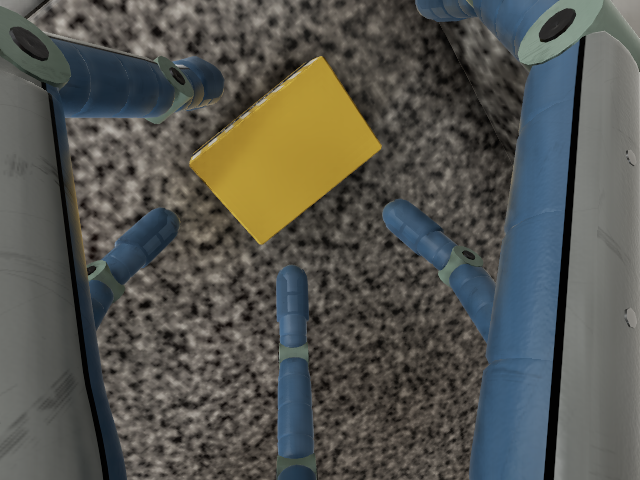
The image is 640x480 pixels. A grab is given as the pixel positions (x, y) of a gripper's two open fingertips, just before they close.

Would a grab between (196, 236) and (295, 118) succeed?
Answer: No

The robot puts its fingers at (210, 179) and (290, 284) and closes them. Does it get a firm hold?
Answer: No

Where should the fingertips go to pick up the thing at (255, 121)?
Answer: [[233, 87], [323, 203]]

